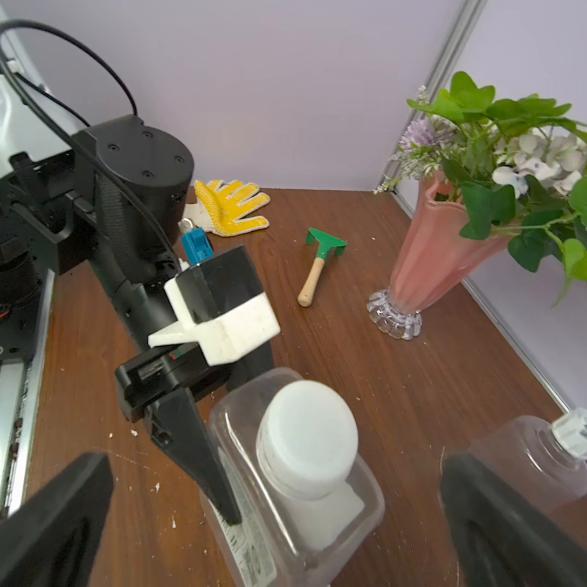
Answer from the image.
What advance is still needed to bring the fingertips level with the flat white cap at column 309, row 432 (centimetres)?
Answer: 4 cm
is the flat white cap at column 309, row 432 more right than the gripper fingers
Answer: yes
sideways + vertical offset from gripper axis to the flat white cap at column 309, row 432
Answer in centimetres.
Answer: 2 cm to the right / 3 cm down
